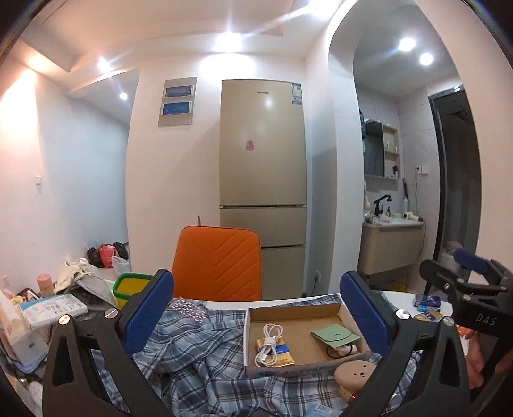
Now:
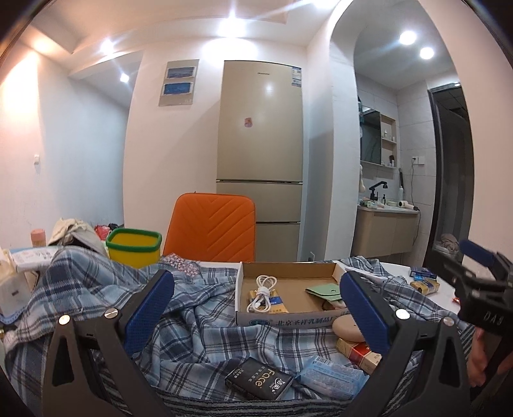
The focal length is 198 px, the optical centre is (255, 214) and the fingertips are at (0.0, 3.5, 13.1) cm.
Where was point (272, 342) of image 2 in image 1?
[279, 391]
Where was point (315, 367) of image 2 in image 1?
[316, 414]
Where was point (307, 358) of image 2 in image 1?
[310, 404]
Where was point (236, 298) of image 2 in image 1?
[245, 349]
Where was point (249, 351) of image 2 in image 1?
[258, 399]
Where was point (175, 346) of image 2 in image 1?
[191, 397]
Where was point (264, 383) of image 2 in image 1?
out of view
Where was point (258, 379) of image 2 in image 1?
out of view
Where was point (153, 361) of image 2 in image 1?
[173, 411]
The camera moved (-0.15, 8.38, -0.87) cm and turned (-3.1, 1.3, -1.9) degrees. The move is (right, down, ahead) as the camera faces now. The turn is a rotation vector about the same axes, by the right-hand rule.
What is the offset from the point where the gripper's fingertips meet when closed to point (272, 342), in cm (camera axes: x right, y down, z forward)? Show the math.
In image 1: (279, 391)
Lens distortion: too large to triangulate
Depth ≈ 23.4 cm
Right of the camera ≈ 2.4 cm
Down from the camera ≈ 18.0 cm
From the fingertips = (right, down, depth) - fingertips = (2.4, 18.0, 23.4) - (0.0, 3.5, 13.1) = (2.4, 14.5, 10.3) cm
Would closing now pinch that exact spot? no
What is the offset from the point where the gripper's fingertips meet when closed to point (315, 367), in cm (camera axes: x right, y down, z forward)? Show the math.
In image 1: (316, 414)
Lens distortion: too large to triangulate
Depth ≈ 17.4 cm
Right of the camera ≈ 7.2 cm
Down from the camera ≈ 18.3 cm
From the fingertips = (right, down, depth) - fingertips = (7.2, 18.3, 17.4) - (0.0, 3.5, 13.1) = (7.2, 14.8, 4.3) cm
Would closing now pinch that exact spot? no
